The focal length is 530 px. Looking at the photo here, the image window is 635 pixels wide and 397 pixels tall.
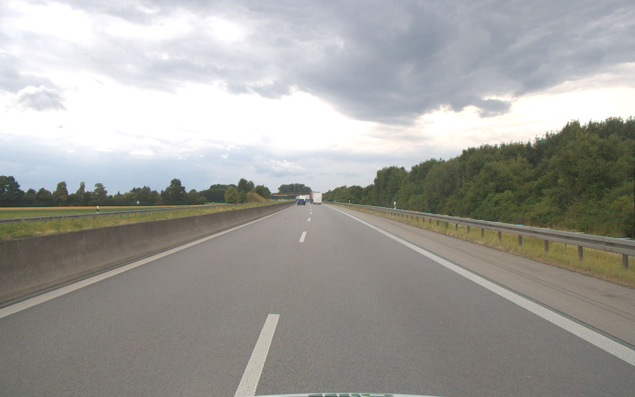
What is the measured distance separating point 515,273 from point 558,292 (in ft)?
7.31

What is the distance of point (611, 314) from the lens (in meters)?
7.22

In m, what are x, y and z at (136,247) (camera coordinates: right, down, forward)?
(-4.76, 1.26, 13.63)

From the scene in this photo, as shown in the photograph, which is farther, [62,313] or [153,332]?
[62,313]

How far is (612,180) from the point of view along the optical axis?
56017 millimetres

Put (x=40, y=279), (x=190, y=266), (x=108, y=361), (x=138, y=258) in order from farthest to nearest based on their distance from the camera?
(x=138, y=258) → (x=190, y=266) → (x=40, y=279) → (x=108, y=361)

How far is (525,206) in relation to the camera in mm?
66450

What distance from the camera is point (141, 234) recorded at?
14254 mm

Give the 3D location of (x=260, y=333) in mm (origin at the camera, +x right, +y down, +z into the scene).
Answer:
(-715, 1505, 6100)

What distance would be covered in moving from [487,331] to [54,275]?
23.5ft

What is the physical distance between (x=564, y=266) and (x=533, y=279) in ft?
8.35

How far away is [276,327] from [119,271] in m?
5.95

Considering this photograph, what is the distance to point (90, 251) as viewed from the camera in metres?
11.0

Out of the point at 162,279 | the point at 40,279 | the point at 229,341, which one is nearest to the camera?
the point at 229,341

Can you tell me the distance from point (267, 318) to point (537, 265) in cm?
798

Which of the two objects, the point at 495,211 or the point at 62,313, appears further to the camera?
the point at 495,211

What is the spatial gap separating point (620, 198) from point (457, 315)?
4611cm

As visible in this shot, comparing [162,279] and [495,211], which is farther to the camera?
[495,211]

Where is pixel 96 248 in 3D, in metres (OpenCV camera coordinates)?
(-4.81, 1.08, 11.34)

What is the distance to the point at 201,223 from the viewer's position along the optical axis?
2173 centimetres

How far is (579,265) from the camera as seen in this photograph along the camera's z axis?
11.9 m

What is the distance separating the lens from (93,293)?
845cm

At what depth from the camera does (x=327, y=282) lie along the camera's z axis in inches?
384
